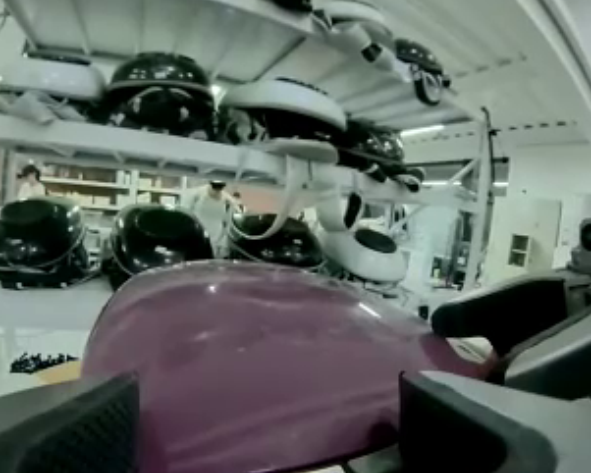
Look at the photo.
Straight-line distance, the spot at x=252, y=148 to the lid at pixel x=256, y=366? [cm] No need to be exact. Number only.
70

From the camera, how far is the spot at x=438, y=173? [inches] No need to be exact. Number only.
209

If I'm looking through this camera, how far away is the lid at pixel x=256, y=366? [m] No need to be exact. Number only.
0.11

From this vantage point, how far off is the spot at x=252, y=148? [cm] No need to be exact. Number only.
75

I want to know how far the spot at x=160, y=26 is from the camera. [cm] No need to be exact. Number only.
77

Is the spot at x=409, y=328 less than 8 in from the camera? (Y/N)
Y

